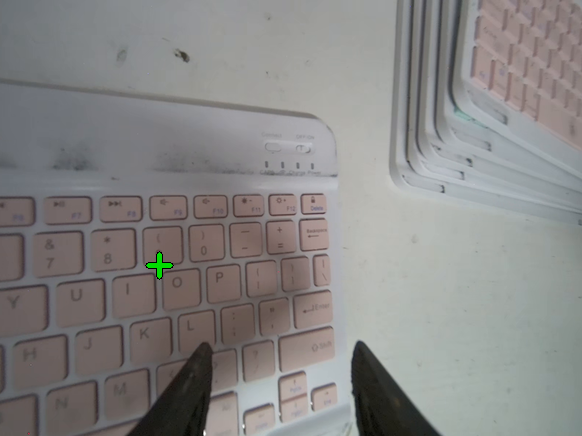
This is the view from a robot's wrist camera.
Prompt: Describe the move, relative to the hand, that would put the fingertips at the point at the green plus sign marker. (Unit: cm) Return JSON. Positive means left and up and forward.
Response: {"left_cm": 4.7, "up_cm": 2.9, "forward_cm": 1.4}

